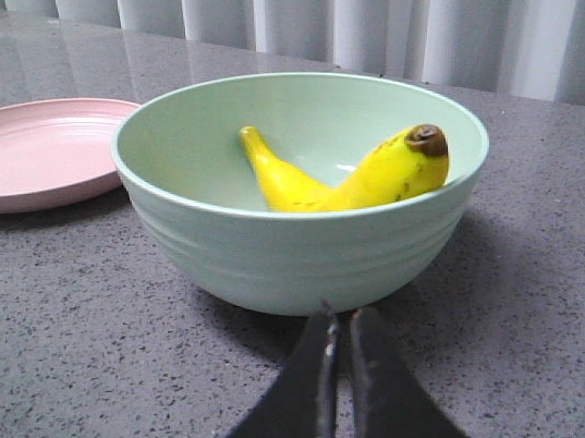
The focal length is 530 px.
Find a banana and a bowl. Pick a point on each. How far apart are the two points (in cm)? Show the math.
Banana: pixel (406, 167), depth ≈ 23.1 cm
Bowl: pixel (266, 262), depth ≈ 22.0 cm
Difference in the image plane ≈ 7.2 cm
Depth difference = 23.1 - 22.0 = 1.1 cm
Distance = √(difference in the image plane² + depth difference²) = √(7.2² + 1.1²) = 7.3 cm
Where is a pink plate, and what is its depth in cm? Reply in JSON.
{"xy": [48, 159], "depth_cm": 45.5}
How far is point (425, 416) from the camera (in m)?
0.073
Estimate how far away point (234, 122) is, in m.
0.365
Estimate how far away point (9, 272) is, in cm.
32.4
